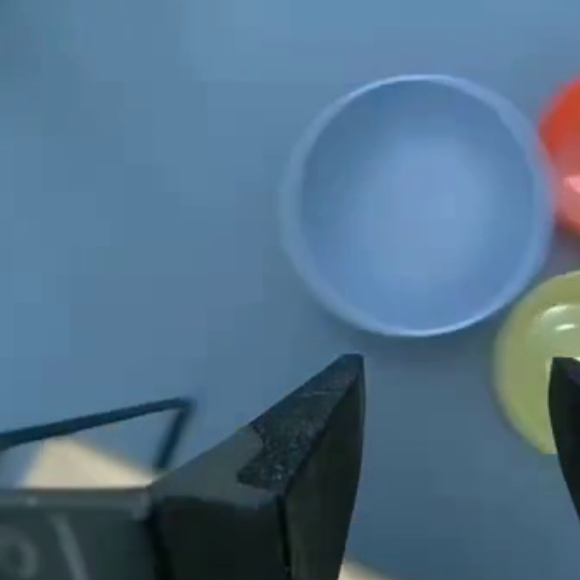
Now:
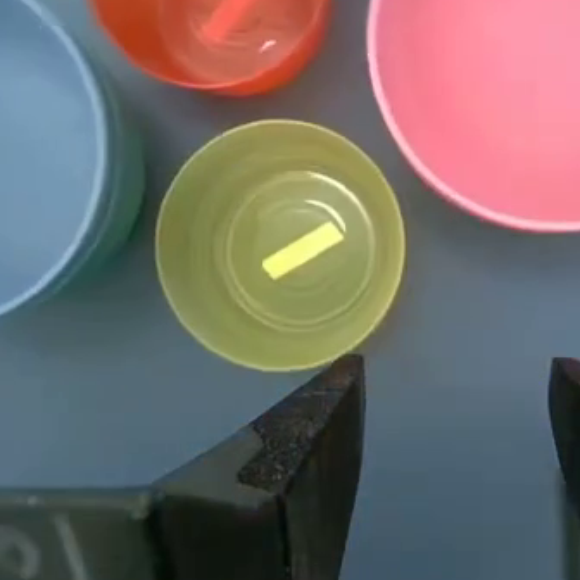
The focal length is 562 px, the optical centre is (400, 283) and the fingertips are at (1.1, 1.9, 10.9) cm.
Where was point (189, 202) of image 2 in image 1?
[533, 304]
